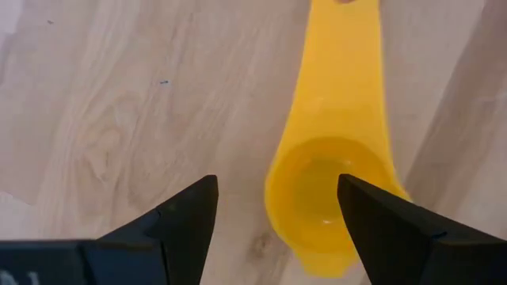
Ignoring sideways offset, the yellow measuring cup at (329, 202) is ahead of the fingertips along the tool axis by 0.6 inches.
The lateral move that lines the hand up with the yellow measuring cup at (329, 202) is 1.0 inches right.
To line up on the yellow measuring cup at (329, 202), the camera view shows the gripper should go down.
